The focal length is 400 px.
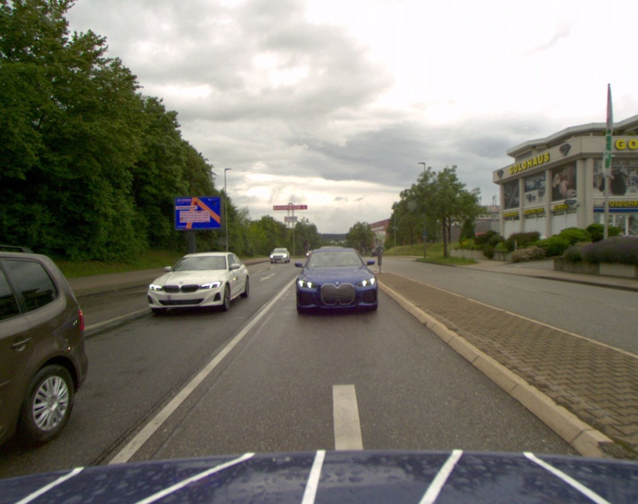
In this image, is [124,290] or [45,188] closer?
[124,290]

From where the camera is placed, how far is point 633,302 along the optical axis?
11.0m

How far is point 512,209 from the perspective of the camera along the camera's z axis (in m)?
48.1

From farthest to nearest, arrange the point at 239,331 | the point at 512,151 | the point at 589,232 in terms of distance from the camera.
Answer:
the point at 512,151 > the point at 589,232 > the point at 239,331

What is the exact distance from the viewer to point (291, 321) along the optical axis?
893 cm

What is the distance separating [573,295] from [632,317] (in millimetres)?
3906

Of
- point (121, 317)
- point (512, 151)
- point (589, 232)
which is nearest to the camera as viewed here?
point (121, 317)

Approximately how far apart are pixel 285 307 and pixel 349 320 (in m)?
2.94

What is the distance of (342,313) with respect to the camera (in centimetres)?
921

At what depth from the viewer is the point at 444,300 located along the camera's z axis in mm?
10352

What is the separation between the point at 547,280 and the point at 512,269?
693 cm

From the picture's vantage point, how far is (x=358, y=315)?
30.1 feet

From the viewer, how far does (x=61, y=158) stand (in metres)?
21.0

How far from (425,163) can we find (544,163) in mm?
11656

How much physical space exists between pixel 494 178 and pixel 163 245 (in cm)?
4041

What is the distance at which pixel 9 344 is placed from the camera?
9.80 ft

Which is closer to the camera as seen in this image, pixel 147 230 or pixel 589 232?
pixel 589 232

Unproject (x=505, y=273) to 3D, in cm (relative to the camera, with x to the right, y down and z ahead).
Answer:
(1030, 116, 2224)

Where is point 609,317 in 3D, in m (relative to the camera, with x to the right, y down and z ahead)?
(6.16, 1.38, 8.51)

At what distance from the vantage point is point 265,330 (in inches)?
320

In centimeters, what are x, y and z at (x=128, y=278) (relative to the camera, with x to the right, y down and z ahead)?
(-1013, 143, 2156)

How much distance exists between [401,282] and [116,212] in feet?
63.6

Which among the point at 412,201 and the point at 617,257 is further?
the point at 412,201
